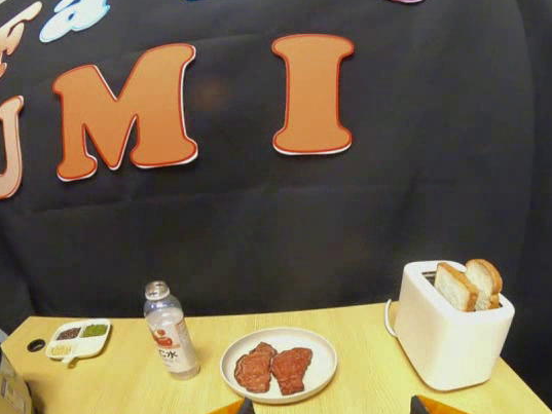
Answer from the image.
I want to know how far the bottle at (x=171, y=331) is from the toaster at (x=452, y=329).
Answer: Approx. 16.2 in
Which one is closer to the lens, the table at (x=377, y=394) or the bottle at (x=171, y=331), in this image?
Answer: The table
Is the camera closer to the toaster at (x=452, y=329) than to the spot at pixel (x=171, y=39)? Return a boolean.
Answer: True
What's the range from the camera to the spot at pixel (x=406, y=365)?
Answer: Approx. 18.0 in
